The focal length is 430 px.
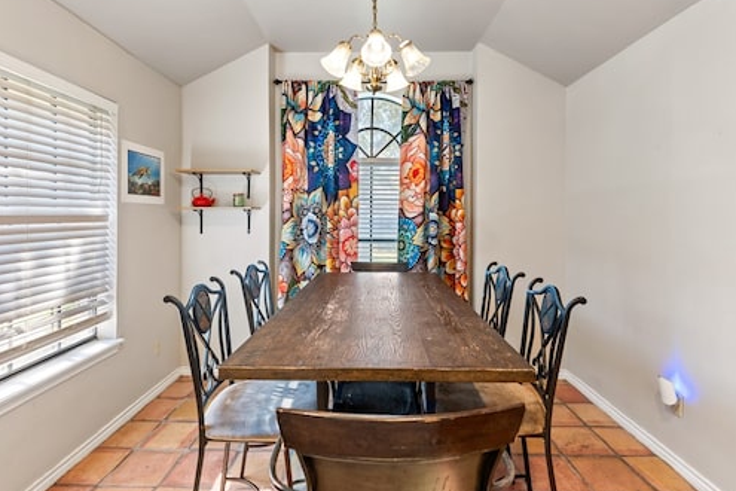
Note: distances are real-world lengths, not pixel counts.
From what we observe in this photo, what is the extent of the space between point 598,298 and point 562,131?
1.34 metres

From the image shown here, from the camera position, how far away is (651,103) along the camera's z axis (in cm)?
242

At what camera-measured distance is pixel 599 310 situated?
305cm

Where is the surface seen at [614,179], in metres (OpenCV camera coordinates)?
(1.60, -0.44, 2.79)

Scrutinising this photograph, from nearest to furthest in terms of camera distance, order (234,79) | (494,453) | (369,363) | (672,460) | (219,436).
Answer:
1. (494,453)
2. (369,363)
3. (219,436)
4. (672,460)
5. (234,79)

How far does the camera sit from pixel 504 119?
3.40 m

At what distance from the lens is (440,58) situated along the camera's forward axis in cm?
355

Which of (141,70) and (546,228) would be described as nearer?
(141,70)

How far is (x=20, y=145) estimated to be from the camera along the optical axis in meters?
1.93

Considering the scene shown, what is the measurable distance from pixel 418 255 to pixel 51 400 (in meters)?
2.48

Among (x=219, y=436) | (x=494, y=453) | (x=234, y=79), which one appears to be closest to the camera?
(x=494, y=453)

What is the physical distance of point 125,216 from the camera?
8.95ft

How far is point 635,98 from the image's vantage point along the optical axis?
8.42ft

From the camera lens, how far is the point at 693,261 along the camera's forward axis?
2.14 meters

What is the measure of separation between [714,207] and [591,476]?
144cm

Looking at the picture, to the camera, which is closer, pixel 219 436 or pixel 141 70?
pixel 219 436

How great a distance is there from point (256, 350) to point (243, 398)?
22.2 inches

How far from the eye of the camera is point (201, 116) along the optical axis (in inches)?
134

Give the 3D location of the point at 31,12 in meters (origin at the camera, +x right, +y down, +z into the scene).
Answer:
(-1.54, -1.07, 1.92)

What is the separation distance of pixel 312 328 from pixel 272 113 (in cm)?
239

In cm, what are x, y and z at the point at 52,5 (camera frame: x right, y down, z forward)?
(-154, -117, 203)

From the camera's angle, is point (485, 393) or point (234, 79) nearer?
point (485, 393)

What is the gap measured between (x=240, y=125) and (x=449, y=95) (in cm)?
171
